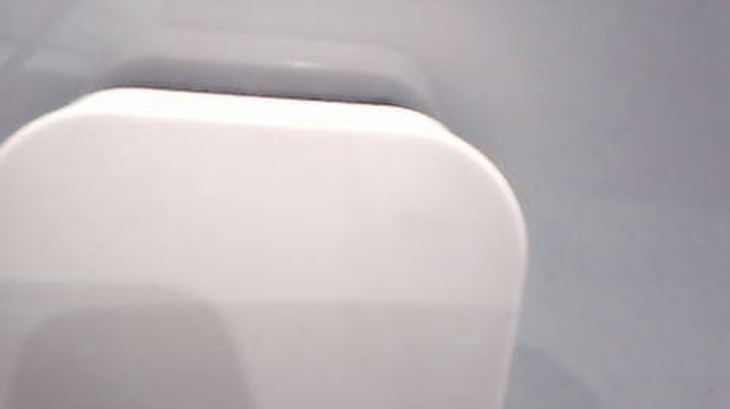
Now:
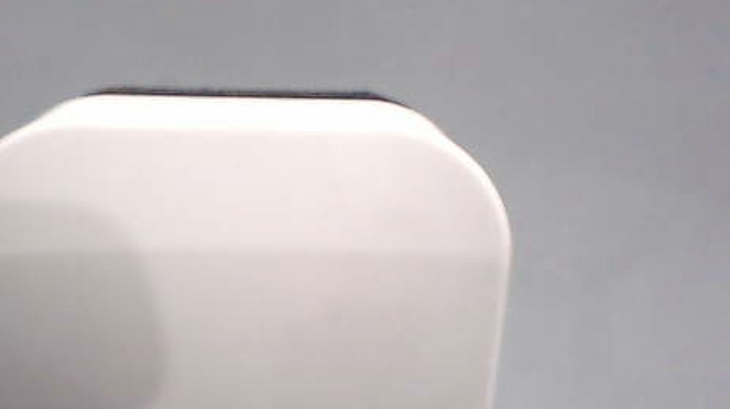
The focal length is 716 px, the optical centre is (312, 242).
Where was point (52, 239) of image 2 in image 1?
moved
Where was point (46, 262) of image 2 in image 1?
moved
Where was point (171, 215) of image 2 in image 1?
moved
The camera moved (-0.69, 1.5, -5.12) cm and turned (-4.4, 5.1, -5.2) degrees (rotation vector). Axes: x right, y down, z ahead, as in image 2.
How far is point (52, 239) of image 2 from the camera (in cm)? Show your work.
Same point in image 1: it moved, so can't triangulate
Estimated depth ~ 6.9 cm
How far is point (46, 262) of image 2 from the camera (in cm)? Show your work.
Same point in image 1: it moved, so can't triangulate
Estimated depth ~ 7.0 cm
